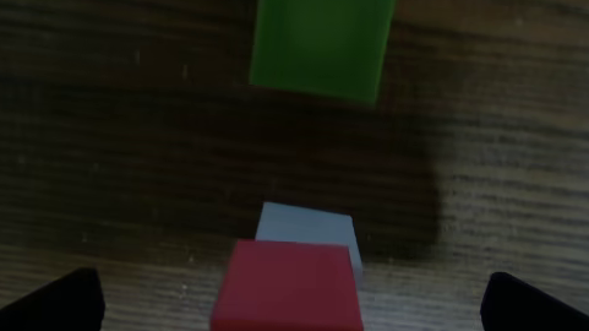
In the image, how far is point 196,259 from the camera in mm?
122

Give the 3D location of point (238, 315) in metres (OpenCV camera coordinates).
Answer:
(-0.009, 0.025, 0.067)

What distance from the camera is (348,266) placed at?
3.27 inches

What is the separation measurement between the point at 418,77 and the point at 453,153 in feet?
0.08

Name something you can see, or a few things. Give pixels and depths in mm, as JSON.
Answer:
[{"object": "red cube", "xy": [287, 320], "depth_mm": 67}, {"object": "grey-blue cube", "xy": [309, 228], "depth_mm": 111}, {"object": "green cube", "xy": [325, 22], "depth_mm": 75}]

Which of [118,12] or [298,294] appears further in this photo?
[118,12]

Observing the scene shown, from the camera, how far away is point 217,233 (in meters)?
0.12

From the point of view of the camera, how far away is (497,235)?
0.384 ft

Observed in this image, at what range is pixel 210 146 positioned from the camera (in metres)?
0.11

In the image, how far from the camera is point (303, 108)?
0.11m

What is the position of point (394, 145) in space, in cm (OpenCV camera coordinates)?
(2.8, -0.6, 10.9)

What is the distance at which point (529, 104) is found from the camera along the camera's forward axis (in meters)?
0.10

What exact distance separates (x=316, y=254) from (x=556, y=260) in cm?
8.0

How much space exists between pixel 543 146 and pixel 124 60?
0.12 metres

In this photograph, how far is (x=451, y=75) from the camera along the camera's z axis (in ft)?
0.34

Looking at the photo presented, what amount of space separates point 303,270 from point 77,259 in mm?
81

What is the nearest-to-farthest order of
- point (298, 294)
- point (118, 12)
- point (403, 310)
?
point (298, 294)
point (118, 12)
point (403, 310)

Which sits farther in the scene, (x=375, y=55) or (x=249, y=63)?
(x=249, y=63)
